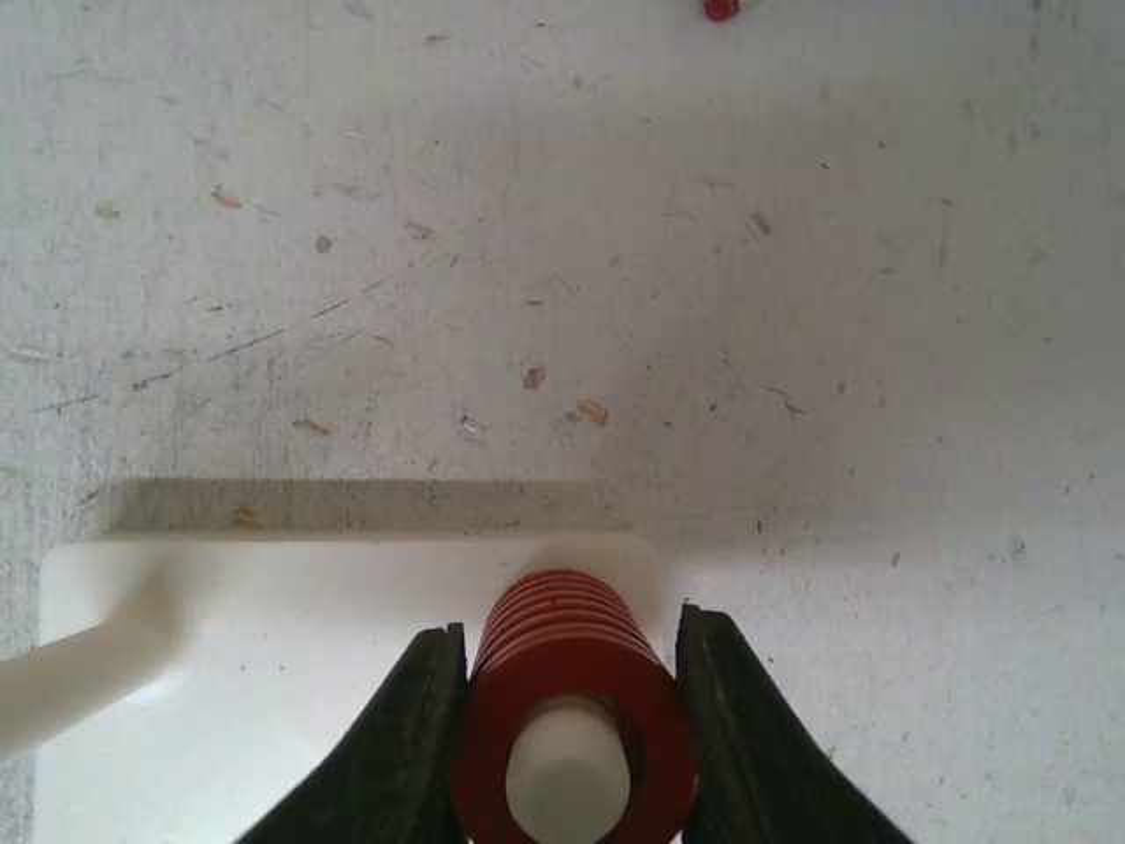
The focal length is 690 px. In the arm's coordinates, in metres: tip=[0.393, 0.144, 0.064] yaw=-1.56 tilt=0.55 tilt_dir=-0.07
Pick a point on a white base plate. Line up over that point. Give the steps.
White base plate: at (303, 623)
Going straight down, the gripper lands at: (564, 655)
Error right in the image ≈ -0.055 m
Error up in the image ≈ -0.005 m, after correcting for the viewing angle (in raw pixels, the point is above the landing spot)
Image right, in the arm's axes = (cos(yaw), sin(yaw)) = (cos(-1.56), sin(-1.56)) = (0.011, -1.000)
Image up, in the arm's axes = (-sin(yaw), cos(yaw)) = (1.000, 0.011)
Move = error right * image right + error up * image up = -0.055 * (0.011, -1.000) + (-0.005) * (1.000, 0.011) = (-0.006, 0.055) m
New position = tip + move = (0.393, 0.144) + (-0.006, 0.055) = (0.387, 0.199) m
Distance to move = sqrt((-0.006)^2 + 0.055^2) = 0.055 m
Lined up to begin with (within 0.02 m)? 0.055 >= 0.02, so no
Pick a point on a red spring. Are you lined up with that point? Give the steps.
Red spring: at (565, 633)
Going straight down, the gripper lands at: (564, 655)
Error right in the image ≈ 0.000 m
Error up in the image ≈ 0.004 m
Image right, in the arm's axes = (cos(yaw), sin(yaw)) = (cos(-1.56), sin(-1.56)) = (0.011, -1.000)
Image up, in the arm's axes = (-sin(yaw), cos(yaw)) = (1.000, 0.011)
Move = error right * image right + error up * image up = 0.000 * (0.011, -1.000) + 0.004 * (1.000, 0.011) = (0.004, 0.000) m
New position = tip + move = (0.393, 0.144) + (0.004, 0.000) = (0.397, 0.144) m
Distance to move = sqrt(0.004^2 + 0.000^2) = 0.004 m
Lined up (within 0.02 m)? 0.004 < 0.02, so yes
